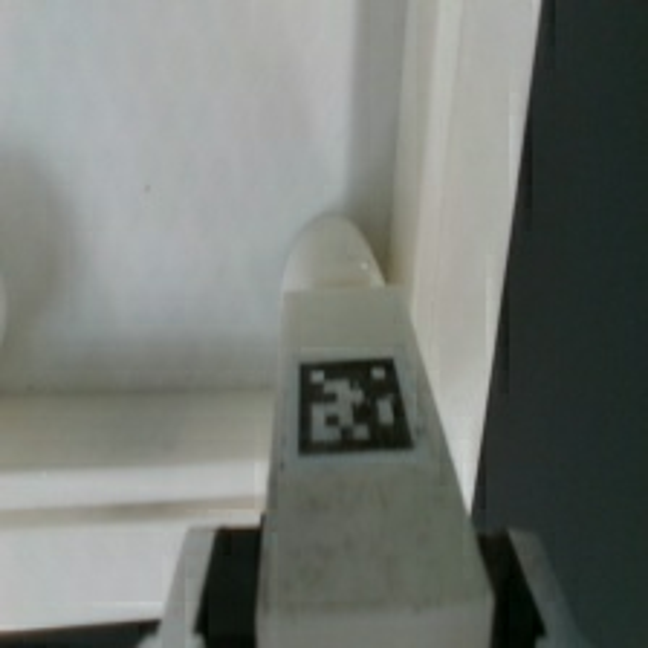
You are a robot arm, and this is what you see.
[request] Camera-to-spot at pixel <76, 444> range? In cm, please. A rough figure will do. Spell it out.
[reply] Thirteen centimetres
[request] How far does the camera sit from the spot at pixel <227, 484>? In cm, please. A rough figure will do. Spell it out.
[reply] Thirteen centimetres
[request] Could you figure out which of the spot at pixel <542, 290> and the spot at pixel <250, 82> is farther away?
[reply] The spot at pixel <542, 290>
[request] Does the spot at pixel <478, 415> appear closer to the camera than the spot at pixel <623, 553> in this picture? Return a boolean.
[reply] True
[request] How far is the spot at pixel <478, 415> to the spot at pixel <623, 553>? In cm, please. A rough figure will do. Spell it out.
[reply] Eleven centimetres
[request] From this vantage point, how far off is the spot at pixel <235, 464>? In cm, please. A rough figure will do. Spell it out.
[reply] Thirteen centimetres
